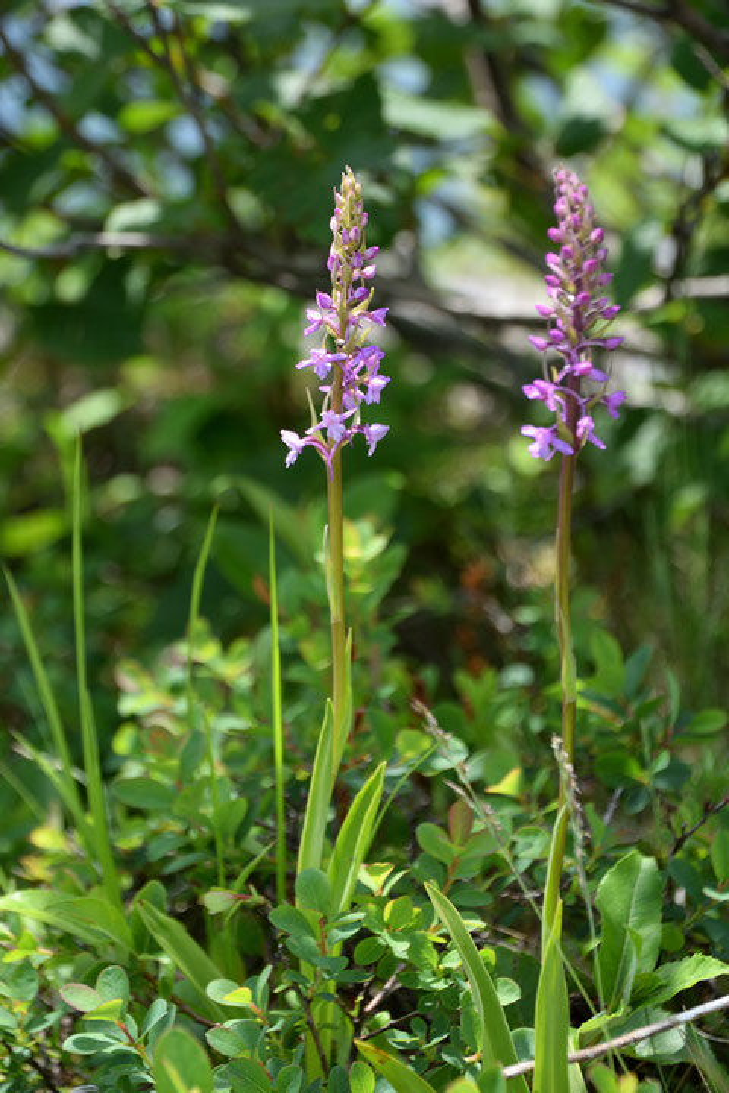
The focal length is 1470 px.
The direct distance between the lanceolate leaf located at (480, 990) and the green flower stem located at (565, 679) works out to 7.8 cm.
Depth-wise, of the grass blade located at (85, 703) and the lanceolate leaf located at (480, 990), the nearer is the lanceolate leaf.
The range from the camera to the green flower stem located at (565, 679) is 36.8 cm.
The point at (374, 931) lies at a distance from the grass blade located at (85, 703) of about 11.4 cm.
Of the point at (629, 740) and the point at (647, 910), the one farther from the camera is the point at (629, 740).
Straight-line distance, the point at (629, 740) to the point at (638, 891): 10.0 cm.
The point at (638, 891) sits 39.2 cm from the camera.
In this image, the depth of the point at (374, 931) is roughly 38.7 cm.
